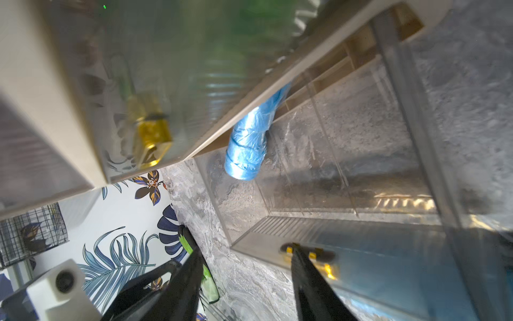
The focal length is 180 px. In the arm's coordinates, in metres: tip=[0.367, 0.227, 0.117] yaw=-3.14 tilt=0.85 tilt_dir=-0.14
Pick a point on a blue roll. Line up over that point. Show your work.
Blue roll: pixel (246, 149)
Going straight down, the gripper lands at: (339, 188)
Error right in the picture ≈ -0.073 m
Error up in the picture ≈ 0.026 m
Picture right, in the arm's axes = (cos(yaw), sin(yaw)) = (cos(-3.14), sin(-3.14)) = (-1.000, -0.002)
Picture up, in the arm's axes = (-sin(yaw), cos(yaw)) = (0.002, -1.000)
Move = error right · picture right + error up · picture up = -0.073 · (-1.000, -0.002) + 0.026 · (0.002, -1.000) = (0.073, -0.026) m
Target = tip + move = (0.367, 0.227) + (0.073, -0.026) = (0.440, 0.201) m
Length of the move = √(0.073² + (-0.026)²) = 0.077 m
Lined up already (within 0.02 m)? 0.077 ≥ 0.02, so no
